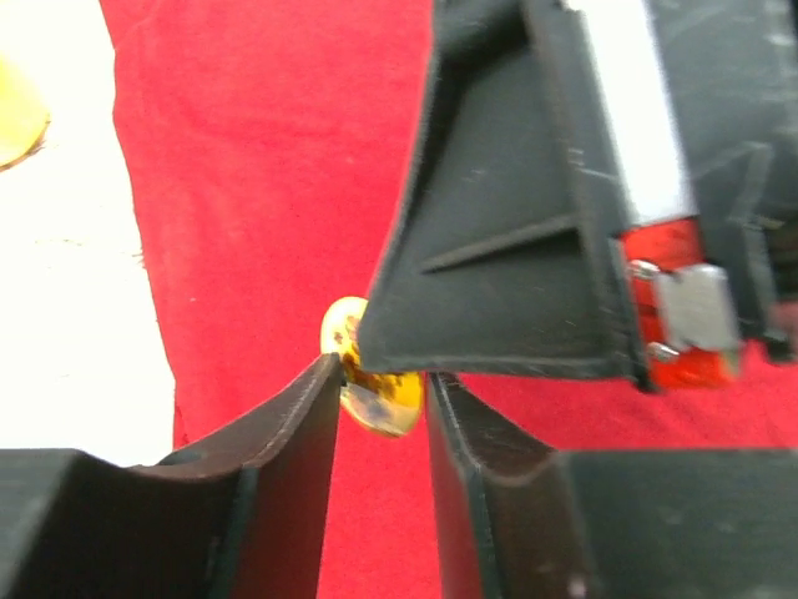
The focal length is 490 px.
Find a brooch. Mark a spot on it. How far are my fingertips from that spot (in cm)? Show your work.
Where the fingertips would meet: pixel (381, 367), depth ≈ 14.9 cm
Brooch: pixel (377, 399), depth ≈ 14.2 cm
Forward = object depth - fingertip depth = 14.2 - 14.9 = -0.7 cm
Right of the fingertips ≈ -0.1 cm
Down from the fingertips ≈ 0.9 cm
Straight-line distance = √(forward² + right² + down²) = √((-0.7)² + (-0.1)² + 0.9²) = 1.1 cm
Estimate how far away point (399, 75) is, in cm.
30.2
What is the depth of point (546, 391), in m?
0.248
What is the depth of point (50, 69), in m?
0.345
